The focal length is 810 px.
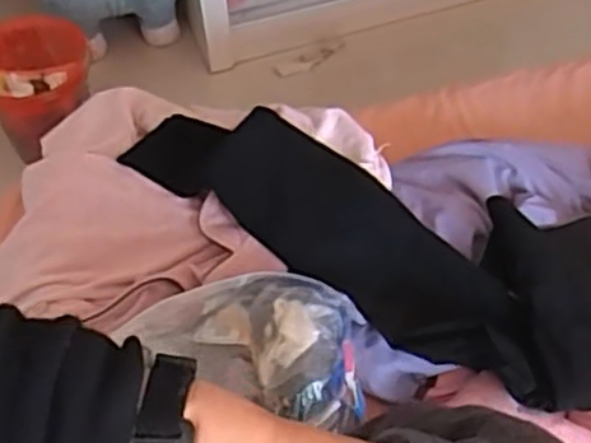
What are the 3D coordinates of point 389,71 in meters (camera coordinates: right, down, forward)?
(0.264, -0.421, 2.269)

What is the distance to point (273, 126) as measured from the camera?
0.949m

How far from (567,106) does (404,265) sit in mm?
506

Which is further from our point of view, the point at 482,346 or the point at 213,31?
the point at 213,31

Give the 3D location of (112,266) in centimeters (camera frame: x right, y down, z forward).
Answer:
(-21.8, 5.4, 97.1)

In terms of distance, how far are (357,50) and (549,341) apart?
1506 mm

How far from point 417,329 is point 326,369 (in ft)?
0.380

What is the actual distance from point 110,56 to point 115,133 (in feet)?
3.659

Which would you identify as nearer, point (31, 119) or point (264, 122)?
point (264, 122)

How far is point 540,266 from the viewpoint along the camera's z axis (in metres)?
0.900

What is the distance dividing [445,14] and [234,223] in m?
1.508

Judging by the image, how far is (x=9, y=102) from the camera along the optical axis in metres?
1.689

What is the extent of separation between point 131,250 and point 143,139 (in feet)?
0.498

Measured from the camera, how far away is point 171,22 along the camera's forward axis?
2077 mm

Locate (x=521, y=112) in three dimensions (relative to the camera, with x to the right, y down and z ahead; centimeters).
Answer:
(34.9, -16.8, 123.9)

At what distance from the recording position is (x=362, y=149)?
994 millimetres

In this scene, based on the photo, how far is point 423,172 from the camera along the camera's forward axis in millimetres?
1058

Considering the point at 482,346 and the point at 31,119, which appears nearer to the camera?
the point at 482,346

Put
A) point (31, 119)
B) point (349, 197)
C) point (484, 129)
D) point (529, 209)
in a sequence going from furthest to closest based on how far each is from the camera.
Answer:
point (31, 119)
point (484, 129)
point (529, 209)
point (349, 197)

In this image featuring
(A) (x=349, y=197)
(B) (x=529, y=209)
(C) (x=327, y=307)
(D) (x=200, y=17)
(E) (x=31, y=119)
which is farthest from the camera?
(D) (x=200, y=17)

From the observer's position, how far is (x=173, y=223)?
96.0 cm

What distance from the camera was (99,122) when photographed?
1.065m

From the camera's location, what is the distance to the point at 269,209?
0.923m
